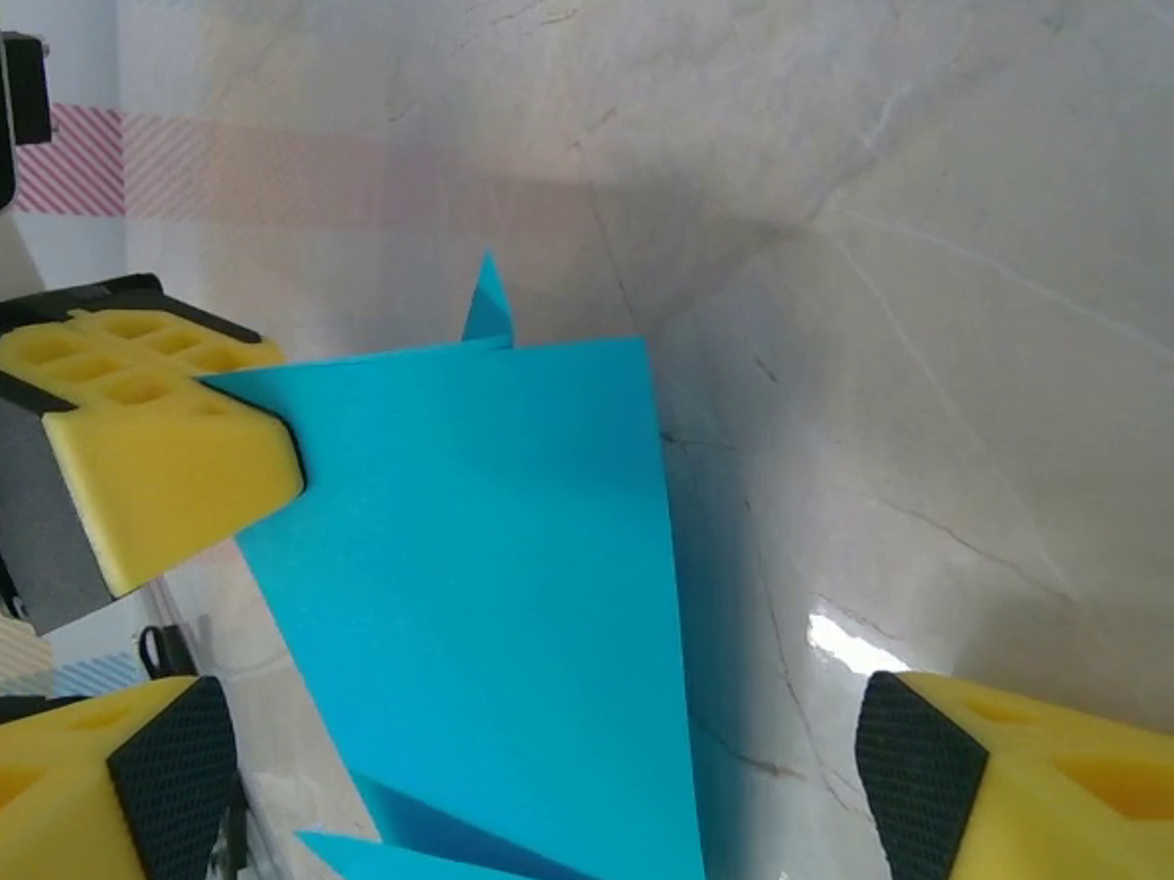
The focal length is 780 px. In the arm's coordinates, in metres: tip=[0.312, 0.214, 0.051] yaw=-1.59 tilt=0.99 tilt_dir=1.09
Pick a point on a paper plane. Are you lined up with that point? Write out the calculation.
Paper plane: pixel (504, 579)
Going straight down, the gripper lands at: (765, 640)
Offset right in the image ~ -0.035 m
Offset up in the image ~ 0.006 m
Image right, in the arm's axes = (cos(yaw), sin(yaw)) = (cos(-1.59), sin(-1.59)) = (-0.019, -1.000)
Image up, in the arm's axes = (-sin(yaw), cos(yaw)) = (1.000, -0.019)
Move = offset right * image right + offset up * image up = -0.035 * (-0.019, -1.000) + 0.006 * (1.000, -0.019) = (0.007, 0.035) m
Goal = tip + move = (0.312, 0.214) + (0.007, 0.035) = (0.319, 0.249) m
Length of the move = sqrt(0.007**2 + 0.035**2) = 0.036 m
Lined up (within 0.02 m)? 0.036 >= 0.02, so no
